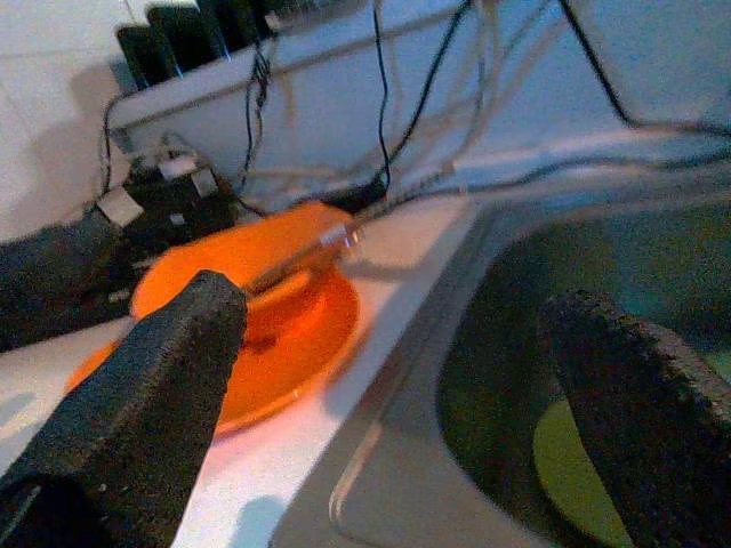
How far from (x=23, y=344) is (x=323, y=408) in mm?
451

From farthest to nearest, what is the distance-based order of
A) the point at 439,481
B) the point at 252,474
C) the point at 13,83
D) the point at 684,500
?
1. the point at 13,83
2. the point at 252,474
3. the point at 439,481
4. the point at 684,500

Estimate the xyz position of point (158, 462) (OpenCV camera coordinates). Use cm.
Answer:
(-3.0, 2.8, 6.5)

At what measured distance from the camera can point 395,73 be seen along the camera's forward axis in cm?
52.5

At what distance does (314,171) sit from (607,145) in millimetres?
369

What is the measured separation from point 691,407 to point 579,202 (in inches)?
16.91

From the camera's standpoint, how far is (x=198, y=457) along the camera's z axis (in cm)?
7.8

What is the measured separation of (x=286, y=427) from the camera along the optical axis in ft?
0.883

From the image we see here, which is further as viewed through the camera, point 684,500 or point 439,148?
point 439,148

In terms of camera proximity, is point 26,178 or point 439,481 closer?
point 439,481

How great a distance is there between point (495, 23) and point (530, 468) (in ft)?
1.375

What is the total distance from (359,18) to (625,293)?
1.333 feet

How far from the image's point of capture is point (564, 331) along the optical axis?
9.2 centimetres

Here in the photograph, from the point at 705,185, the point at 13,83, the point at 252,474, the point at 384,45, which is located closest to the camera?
the point at 252,474

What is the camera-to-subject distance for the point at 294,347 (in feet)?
1.115

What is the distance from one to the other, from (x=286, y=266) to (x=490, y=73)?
0.304m

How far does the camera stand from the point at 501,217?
0.468 metres

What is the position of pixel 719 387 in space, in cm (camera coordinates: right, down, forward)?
(4.7, 1.6, 6.1)

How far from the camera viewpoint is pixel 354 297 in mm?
364

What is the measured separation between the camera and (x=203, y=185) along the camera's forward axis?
690mm

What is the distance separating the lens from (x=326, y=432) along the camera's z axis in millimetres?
257

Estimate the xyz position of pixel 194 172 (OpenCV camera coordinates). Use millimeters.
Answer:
(-256, -142, 680)
